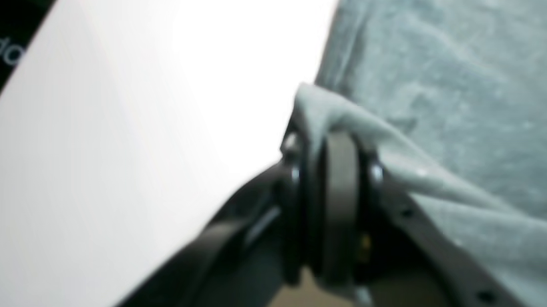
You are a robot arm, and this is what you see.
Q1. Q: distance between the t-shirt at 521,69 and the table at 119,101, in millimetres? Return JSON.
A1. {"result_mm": 250}

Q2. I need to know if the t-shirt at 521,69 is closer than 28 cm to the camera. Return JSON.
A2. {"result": true}

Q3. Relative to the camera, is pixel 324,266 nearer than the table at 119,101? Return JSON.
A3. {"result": true}

